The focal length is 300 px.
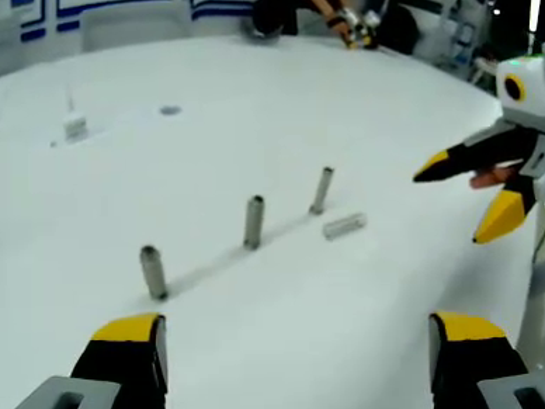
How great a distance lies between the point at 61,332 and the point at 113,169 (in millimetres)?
219

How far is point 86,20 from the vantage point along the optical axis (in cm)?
68.6

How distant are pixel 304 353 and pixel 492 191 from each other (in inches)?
17.90

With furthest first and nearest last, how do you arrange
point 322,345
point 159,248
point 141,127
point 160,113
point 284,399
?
1. point 160,113
2. point 141,127
3. point 159,248
4. point 322,345
5. point 284,399

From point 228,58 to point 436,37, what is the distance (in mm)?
1985

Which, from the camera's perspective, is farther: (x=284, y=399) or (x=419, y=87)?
(x=419, y=87)

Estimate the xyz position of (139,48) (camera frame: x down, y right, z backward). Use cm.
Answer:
(-48.9, -43.9, -79.8)

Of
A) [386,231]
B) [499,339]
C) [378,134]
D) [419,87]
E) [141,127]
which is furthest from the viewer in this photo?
[419,87]

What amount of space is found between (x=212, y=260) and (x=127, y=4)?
0.961m

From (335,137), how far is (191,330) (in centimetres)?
38.6

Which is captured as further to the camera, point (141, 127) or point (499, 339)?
point (141, 127)

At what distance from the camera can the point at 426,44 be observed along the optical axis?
190.9 centimetres

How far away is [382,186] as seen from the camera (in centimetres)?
39.3

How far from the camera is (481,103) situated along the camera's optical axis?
1.001 metres

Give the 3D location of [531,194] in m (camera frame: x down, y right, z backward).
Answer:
(-0.002, 0.184, -0.153)

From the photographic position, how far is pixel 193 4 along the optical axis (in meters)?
1.831

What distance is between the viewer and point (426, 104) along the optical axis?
0.758 meters

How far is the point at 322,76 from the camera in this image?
759 mm

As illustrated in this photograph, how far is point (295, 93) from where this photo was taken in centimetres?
61.7

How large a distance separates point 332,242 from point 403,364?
5.68 inches

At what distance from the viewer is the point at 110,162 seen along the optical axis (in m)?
0.347

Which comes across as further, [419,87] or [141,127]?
[419,87]

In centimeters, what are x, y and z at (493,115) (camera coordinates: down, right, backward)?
(-32.8, 85.7, -88.6)
